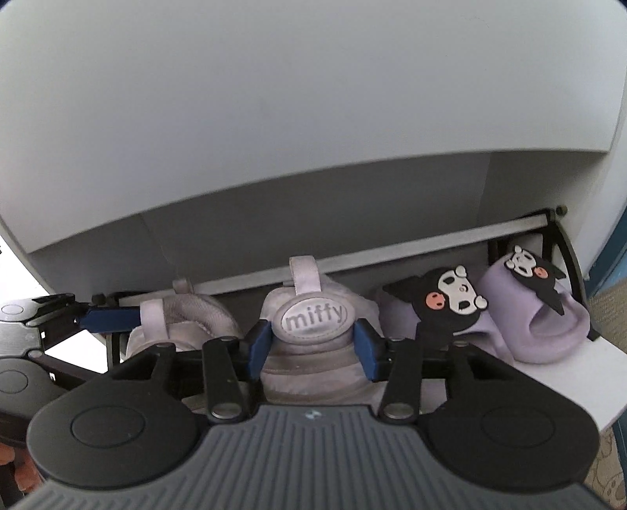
In this picture, how far from the camera is the spot at pixel (230,443) in centimetres?

It's about 4.5cm away.

Depth estimate for the spot at pixel (542,267), please. Report lengths in centimetres.

Close to 18.7cm.

The spot at pixel (315,308) vs the spot at pixel (511,334), which is nearer the lens?

It looks like the spot at pixel (315,308) is nearer.

What's the distance from my viewpoint to the spot at pixel (187,365) in centimetres?

Roughly 8.4cm from the viewpoint.

Checking: how far is the spot at pixel (389,353) from the spot at pixel (511,334) in centimetres?

The distance is about 14.6cm.

How far off is the spot at pixel (187,365) from the spot at pixel (315,308) in centimetres?

The distance is about 6.9cm.

